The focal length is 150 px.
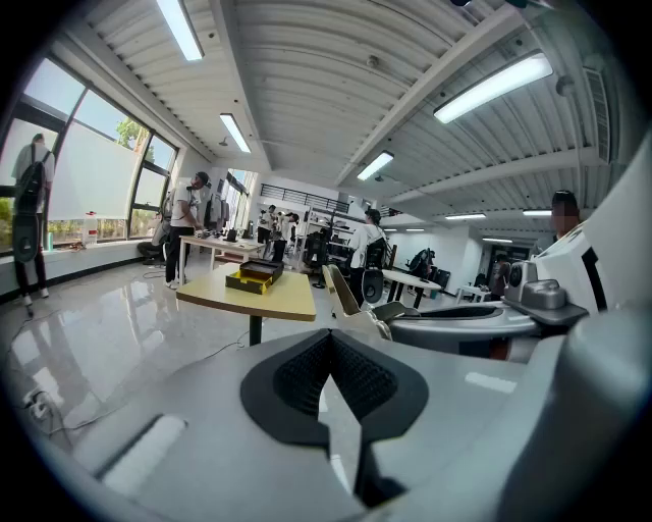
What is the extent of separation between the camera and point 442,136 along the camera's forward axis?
3.068 m

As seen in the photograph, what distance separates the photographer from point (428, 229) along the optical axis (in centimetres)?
1083.4

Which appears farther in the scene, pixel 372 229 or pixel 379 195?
pixel 379 195

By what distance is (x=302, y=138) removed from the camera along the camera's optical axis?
4768 millimetres

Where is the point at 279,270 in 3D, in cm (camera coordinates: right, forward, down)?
(-61.0, 180.8, 14.9)

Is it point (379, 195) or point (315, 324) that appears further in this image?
point (379, 195)

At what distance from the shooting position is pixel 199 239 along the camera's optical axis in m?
2.929

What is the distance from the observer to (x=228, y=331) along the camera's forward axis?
2421 millimetres

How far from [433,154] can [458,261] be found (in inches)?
357.37

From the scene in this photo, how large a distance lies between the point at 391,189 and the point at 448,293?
9.021 meters

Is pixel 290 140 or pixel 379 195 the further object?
pixel 379 195

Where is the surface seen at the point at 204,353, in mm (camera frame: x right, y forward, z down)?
(-1926, 1749, 1455)

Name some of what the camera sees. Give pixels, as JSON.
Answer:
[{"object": "ribbed ceiling", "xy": [305, 82]}]

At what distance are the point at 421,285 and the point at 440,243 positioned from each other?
991.9 centimetres

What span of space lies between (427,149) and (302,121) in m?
4.100

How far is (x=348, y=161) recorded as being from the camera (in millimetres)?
5506

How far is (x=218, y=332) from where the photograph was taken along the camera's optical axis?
7.509 ft

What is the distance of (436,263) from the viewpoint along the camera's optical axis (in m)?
11.163
